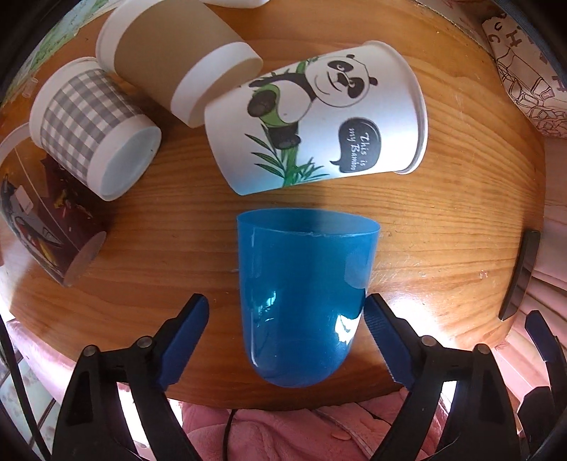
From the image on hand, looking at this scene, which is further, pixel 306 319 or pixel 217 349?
pixel 217 349

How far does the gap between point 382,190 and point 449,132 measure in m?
0.090

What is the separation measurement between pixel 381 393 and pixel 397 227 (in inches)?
8.57

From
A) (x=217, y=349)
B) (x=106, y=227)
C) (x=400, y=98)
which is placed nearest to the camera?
(x=400, y=98)

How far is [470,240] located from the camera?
0.152 m

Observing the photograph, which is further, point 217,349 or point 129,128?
point 217,349

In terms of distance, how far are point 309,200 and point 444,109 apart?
14.4cm

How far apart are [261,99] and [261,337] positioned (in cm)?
10.7

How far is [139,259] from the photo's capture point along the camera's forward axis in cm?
13.4

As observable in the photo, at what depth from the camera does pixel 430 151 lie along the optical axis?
12.9cm

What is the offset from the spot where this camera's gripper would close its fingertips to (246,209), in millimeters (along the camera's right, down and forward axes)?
(-23, -52, 1)

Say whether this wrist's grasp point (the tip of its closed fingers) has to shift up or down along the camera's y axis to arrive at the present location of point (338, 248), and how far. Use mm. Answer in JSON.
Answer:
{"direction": "up", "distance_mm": 30}

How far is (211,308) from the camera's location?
14.8 cm

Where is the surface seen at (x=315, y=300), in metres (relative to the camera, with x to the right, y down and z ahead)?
(0.013, 0.027, 0.088)

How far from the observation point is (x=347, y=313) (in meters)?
0.094

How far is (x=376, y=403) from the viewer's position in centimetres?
20.3

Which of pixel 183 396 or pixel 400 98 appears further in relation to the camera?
pixel 183 396

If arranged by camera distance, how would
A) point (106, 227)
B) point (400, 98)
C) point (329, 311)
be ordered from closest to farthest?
point (400, 98) → point (329, 311) → point (106, 227)

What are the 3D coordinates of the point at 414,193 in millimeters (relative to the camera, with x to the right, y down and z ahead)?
(95, -32, 137)

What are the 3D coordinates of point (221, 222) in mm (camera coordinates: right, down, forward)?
(-39, -9, 133)

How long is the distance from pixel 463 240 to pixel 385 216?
0.324ft

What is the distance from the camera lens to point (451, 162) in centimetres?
13.2

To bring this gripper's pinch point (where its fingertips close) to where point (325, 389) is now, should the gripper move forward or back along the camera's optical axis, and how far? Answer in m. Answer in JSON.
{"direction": "forward", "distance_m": 0.055}

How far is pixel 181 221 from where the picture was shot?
0.427ft

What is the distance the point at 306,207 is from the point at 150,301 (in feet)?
0.454

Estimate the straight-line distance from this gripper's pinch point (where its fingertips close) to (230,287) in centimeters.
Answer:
4.0

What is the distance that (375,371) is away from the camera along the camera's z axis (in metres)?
0.185
